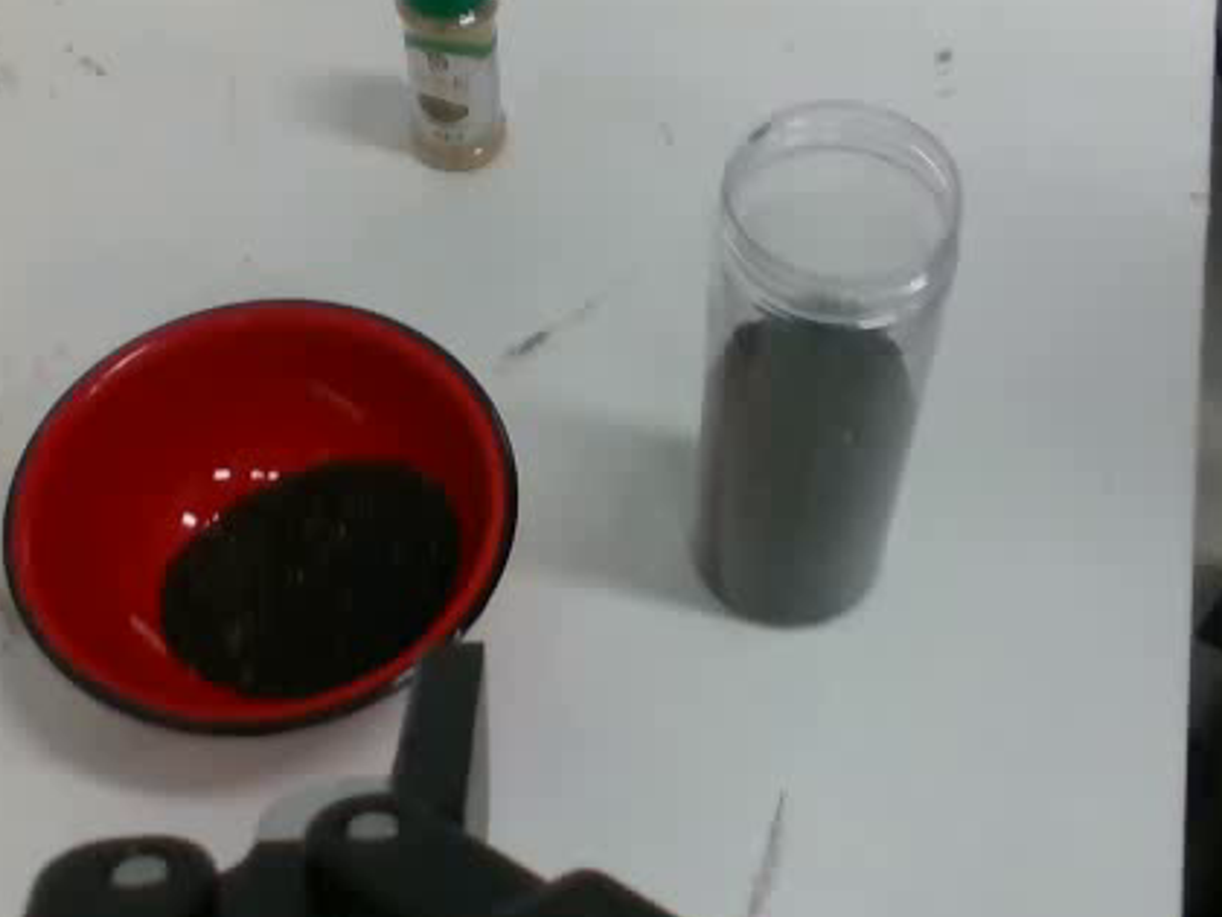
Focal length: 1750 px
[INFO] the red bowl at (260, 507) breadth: 0.156 metres.
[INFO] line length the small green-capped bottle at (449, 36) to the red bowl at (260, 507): 0.184 metres.
